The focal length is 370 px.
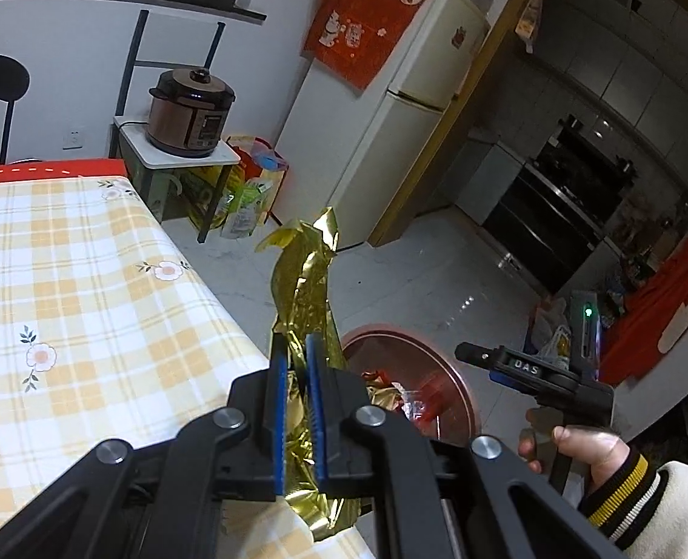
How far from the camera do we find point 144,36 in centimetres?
99.5

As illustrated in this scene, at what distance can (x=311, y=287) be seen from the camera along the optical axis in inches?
5.22

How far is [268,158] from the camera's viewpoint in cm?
170.1

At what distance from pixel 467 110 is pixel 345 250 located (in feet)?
3.28

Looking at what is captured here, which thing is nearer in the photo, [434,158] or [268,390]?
[268,390]

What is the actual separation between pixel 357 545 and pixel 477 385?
5.380 feet

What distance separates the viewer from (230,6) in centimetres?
118.3

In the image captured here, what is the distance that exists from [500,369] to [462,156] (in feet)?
8.41

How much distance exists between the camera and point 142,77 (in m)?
1.12

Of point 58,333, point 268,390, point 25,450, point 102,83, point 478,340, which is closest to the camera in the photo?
point 268,390

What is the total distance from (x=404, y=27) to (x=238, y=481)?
4.982 feet

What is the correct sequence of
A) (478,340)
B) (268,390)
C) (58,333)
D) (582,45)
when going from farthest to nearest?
(582,45), (478,340), (58,333), (268,390)

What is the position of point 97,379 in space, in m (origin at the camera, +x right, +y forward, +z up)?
(-0.217, 0.275, -0.095)

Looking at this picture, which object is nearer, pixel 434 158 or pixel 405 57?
pixel 405 57

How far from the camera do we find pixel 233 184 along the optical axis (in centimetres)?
152.2

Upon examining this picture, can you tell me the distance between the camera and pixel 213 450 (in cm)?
6.4

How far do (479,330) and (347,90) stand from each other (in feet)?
4.90

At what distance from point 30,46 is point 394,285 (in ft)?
6.48

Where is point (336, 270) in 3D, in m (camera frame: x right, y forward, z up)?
(-0.039, 1.851, 0.044)

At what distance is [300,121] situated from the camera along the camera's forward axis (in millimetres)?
1627

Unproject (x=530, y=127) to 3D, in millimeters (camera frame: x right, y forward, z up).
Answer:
(1835, 3038, 1391)

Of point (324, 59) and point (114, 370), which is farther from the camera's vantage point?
point (324, 59)

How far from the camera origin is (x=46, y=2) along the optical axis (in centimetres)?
62.2
